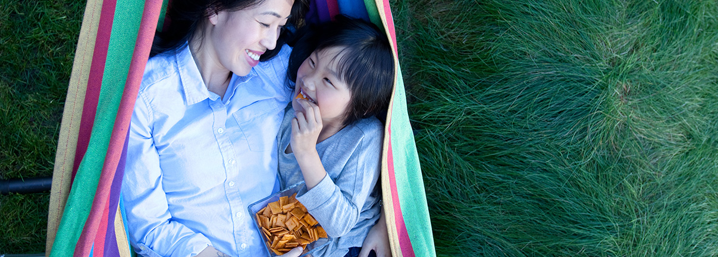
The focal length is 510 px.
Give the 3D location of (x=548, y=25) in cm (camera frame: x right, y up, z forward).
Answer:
(82, 45, 225)

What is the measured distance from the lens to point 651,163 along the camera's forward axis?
2302 mm

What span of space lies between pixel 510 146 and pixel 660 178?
0.69m

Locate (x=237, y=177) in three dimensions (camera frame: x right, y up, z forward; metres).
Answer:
(-0.39, -0.16, 1.62)

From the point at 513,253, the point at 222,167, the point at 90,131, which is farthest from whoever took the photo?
the point at 513,253

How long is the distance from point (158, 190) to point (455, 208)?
127cm

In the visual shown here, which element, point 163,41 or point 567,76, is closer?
point 163,41

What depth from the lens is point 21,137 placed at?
7.04ft

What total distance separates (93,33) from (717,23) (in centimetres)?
270

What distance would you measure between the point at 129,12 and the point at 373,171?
87cm

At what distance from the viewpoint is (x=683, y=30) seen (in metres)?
2.40

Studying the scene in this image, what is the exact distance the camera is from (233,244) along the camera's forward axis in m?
1.62

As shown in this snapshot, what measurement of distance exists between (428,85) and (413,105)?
0.11 metres

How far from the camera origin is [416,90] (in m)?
2.34

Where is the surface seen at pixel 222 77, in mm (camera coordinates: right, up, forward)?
(-469, 175, 1721)

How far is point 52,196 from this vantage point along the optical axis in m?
1.27

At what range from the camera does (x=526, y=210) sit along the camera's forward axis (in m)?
2.19

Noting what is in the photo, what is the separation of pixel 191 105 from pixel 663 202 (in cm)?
202

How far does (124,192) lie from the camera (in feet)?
4.85

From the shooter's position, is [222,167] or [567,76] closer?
[222,167]

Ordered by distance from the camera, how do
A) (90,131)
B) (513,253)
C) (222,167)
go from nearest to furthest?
(90,131) < (222,167) < (513,253)

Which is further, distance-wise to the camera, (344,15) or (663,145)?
(663,145)

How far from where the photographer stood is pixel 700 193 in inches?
92.5
